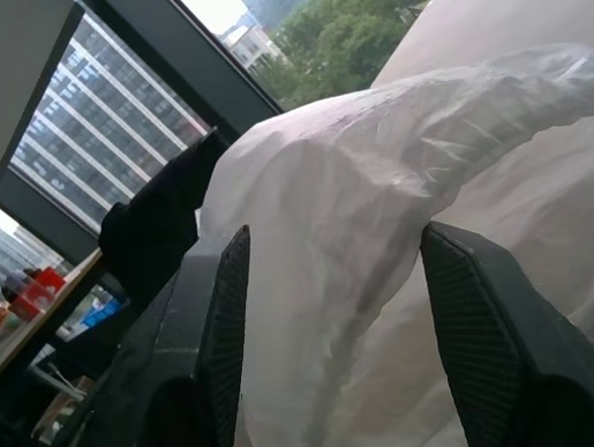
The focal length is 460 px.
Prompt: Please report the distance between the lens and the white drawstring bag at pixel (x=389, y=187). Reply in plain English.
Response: Maybe 9.3 centimetres.

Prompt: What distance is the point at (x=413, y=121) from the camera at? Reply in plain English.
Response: Approximately 10.5 centimetres.

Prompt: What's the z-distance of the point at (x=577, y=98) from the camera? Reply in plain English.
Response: I'd say 9.8 centimetres.

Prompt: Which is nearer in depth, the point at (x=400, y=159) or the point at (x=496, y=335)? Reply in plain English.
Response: That would be the point at (x=496, y=335).

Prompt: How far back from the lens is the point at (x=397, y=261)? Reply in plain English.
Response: I'd estimate 9.0 centimetres.

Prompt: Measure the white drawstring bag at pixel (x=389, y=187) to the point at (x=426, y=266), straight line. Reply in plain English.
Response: I'd say 1.9 centimetres.

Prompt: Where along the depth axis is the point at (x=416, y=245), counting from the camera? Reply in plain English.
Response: 9.0 centimetres or so.

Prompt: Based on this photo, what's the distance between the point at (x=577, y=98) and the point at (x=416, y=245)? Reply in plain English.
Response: Around 5.0 centimetres, point to point.

